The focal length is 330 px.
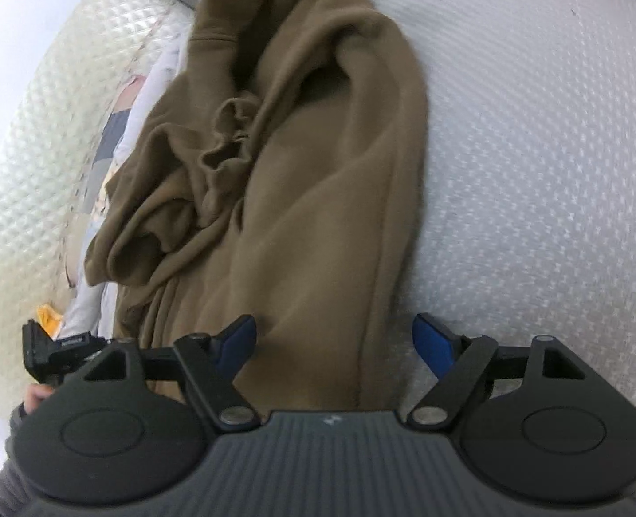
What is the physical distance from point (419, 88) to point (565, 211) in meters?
0.103

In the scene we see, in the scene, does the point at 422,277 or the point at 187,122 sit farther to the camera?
the point at 187,122

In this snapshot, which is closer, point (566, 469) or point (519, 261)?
point (566, 469)

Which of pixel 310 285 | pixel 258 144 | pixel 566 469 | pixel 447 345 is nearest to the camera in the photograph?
pixel 566 469

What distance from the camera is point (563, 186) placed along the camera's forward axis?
4.02 inches

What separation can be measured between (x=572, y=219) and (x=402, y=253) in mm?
76

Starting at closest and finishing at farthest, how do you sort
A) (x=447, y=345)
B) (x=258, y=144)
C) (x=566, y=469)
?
(x=566, y=469) → (x=447, y=345) → (x=258, y=144)

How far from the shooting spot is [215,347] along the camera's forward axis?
0.102 metres

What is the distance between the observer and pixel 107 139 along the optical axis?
0.816 meters

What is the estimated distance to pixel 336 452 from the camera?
4.9cm

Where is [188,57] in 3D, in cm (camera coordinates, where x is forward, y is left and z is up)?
(26.1, 12.9, 19.4)

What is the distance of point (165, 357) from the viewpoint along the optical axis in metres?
0.084

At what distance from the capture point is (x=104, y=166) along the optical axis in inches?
30.52

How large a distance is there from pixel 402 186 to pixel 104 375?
14.0 centimetres

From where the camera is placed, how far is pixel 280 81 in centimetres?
20.8

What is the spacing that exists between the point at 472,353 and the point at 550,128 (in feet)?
0.341

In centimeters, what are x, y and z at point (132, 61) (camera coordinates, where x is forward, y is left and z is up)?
(89.9, 68.4, 70.2)

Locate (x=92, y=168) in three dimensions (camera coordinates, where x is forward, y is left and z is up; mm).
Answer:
(829, 711, 272)

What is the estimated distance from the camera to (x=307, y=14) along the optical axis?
0.236m

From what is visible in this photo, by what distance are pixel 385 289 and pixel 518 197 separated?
6.8 cm

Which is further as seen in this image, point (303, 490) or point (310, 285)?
point (310, 285)

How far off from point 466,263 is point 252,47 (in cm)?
29.5

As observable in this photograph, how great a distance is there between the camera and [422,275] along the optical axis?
0.142 meters
